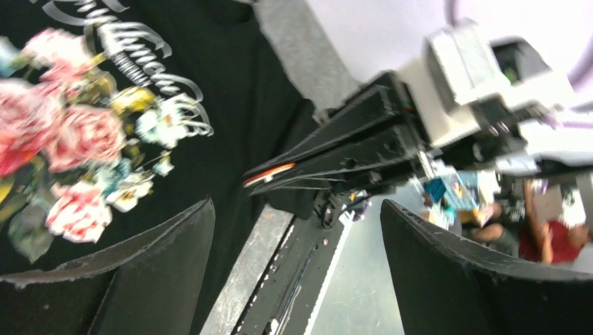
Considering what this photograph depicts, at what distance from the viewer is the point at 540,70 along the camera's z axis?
0.208m

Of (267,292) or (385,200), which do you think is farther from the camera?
(267,292)

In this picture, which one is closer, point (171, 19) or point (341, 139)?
point (341, 139)

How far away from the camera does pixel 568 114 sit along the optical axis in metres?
0.354

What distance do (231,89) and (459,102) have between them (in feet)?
1.146

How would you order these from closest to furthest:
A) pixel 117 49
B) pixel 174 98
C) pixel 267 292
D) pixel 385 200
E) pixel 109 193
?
pixel 385 200 < pixel 109 193 < pixel 117 49 < pixel 174 98 < pixel 267 292

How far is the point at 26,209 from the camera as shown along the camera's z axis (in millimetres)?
258

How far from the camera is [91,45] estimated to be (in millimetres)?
318

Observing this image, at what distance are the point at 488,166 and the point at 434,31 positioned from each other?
1.428ft

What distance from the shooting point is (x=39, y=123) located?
0.274 m

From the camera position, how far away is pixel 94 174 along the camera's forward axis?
299 mm

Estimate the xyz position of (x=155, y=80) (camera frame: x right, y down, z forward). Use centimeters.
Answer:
(-17.6, -10.6, 36.4)

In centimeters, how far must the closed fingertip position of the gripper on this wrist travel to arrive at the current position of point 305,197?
36.9

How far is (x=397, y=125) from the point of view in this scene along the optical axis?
0.202 metres

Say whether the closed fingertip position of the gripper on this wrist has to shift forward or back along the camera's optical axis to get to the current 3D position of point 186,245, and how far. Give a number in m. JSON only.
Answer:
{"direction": "back", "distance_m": 0.039}

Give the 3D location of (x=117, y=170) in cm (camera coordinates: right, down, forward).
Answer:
(-19.3, 0.2, 31.5)

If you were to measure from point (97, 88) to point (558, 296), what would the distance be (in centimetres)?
38.4

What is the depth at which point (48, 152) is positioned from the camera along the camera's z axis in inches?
10.84

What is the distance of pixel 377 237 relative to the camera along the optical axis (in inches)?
26.56

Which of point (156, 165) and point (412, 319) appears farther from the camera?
point (156, 165)

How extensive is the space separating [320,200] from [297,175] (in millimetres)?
325

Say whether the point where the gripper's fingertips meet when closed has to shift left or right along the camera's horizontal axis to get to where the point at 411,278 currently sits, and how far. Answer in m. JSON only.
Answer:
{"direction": "right", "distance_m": 0.042}

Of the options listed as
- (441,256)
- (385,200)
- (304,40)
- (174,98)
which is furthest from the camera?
(304,40)

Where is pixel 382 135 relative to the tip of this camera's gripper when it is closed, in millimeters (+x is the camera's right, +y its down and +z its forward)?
(56, -41, 52)

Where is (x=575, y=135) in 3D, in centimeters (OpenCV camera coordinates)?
(31.9, -3.9, 34.9)

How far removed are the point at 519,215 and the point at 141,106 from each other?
3861mm

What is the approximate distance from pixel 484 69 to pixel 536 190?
12.011 ft
